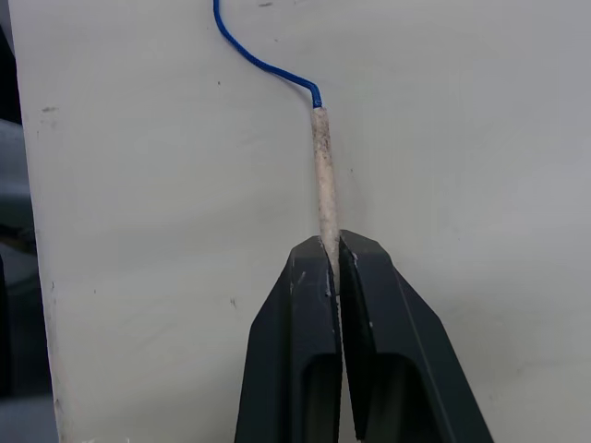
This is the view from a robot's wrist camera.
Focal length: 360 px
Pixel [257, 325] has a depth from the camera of 69 millimetres.
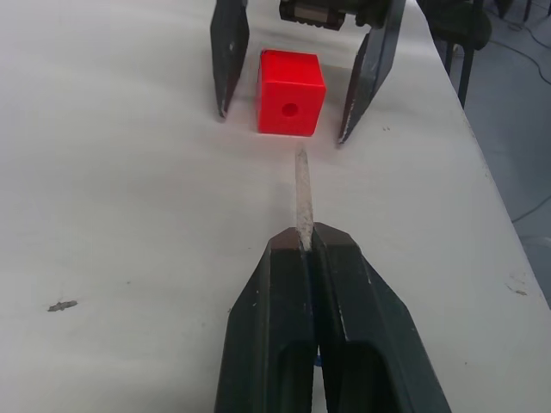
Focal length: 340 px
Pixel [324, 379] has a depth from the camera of 66 millimetres.
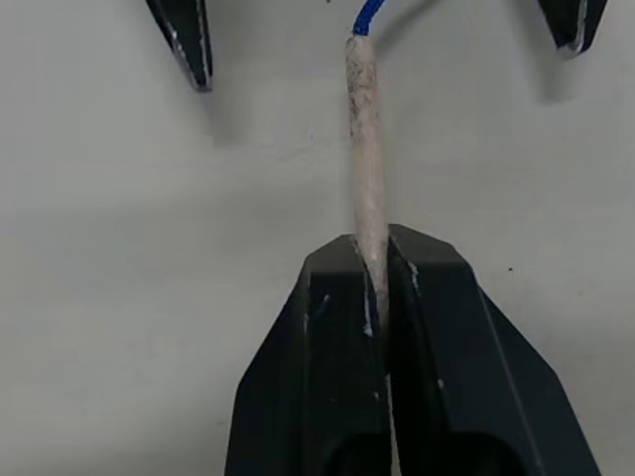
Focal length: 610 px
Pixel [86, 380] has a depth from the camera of 96 millimetres.
